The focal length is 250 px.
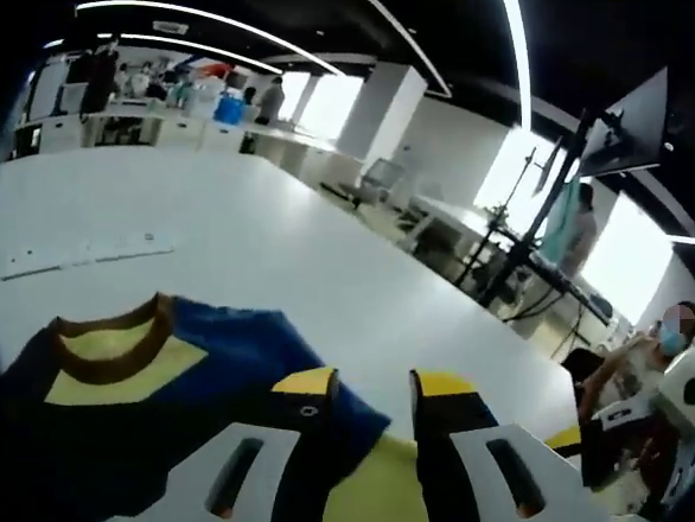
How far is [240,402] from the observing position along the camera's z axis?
0.141m

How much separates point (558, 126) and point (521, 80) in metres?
1.702

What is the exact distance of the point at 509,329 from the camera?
0.414 meters

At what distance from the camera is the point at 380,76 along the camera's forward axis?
3598 mm

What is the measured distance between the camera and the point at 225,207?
406 mm

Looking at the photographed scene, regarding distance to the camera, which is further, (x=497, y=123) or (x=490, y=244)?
(x=497, y=123)

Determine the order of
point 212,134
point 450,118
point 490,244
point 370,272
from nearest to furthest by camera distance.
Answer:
point 370,272 → point 490,244 → point 212,134 → point 450,118

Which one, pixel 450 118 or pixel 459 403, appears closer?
pixel 459 403

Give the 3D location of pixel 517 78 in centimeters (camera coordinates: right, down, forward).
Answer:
(224.8, -254.8, 217.0)

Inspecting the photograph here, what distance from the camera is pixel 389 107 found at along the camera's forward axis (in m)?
3.568

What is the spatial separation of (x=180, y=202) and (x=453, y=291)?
53.7 centimetres

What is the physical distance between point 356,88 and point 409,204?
12.836 feet

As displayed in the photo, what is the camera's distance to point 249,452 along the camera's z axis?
0.058 m

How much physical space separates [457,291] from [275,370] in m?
0.416

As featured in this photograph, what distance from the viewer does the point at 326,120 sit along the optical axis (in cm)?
498.0

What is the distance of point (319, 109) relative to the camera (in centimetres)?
506.5

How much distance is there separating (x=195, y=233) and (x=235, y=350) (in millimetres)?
201

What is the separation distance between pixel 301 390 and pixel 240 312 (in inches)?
5.87

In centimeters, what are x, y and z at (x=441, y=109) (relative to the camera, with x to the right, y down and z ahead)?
(182.0, -306.6, 415.2)

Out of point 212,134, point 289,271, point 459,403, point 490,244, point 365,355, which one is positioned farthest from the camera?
point 212,134

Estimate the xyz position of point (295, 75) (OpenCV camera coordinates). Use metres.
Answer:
(-1.526, -4.979, 5.355)

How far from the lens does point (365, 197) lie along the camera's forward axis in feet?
9.947

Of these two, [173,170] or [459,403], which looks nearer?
[459,403]
